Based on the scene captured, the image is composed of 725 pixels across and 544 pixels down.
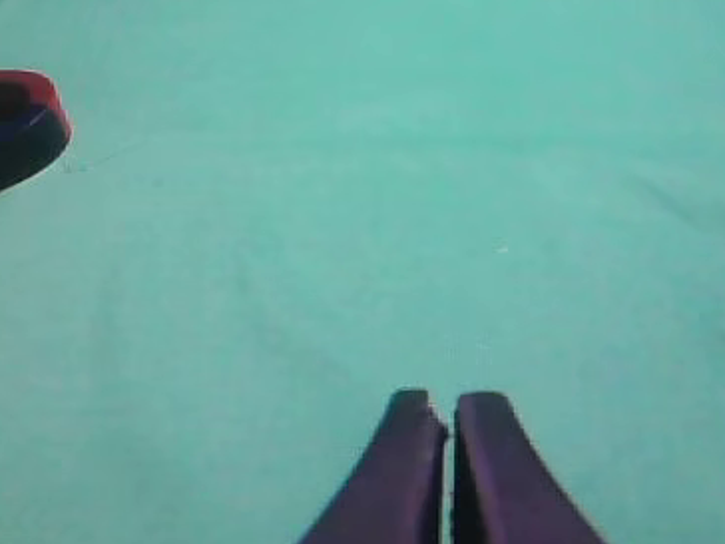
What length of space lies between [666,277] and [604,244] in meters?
0.023

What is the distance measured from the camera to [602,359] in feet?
0.911

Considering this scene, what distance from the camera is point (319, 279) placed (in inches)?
12.57

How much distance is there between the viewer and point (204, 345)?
307 millimetres

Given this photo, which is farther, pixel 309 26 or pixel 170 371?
pixel 309 26

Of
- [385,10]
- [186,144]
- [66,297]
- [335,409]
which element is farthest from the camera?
[385,10]

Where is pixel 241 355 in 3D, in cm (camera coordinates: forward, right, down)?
(30.1, -3.6, 2.5)

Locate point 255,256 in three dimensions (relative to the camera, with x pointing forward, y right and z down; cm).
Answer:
(33.2, -3.5, -0.6)

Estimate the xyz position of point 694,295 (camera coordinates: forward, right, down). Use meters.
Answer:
(0.287, 0.099, 0.007)

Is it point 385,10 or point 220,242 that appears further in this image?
point 385,10

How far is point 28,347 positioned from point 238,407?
7.5 centimetres

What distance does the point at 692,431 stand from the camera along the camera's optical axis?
0.256 m

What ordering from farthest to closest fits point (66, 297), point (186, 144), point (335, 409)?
point (186, 144) > point (66, 297) > point (335, 409)

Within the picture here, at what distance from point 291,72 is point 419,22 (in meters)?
0.062

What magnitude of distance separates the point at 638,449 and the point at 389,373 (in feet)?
0.239

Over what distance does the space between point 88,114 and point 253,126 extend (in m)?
0.075

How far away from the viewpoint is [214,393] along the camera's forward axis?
292 mm

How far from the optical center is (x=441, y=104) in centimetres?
37.8

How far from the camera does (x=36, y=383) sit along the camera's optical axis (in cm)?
30.7

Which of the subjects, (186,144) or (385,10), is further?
(385,10)

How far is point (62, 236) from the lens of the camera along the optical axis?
35.5 centimetres

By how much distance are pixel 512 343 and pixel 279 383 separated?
6.9cm

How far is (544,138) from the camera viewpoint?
352 mm
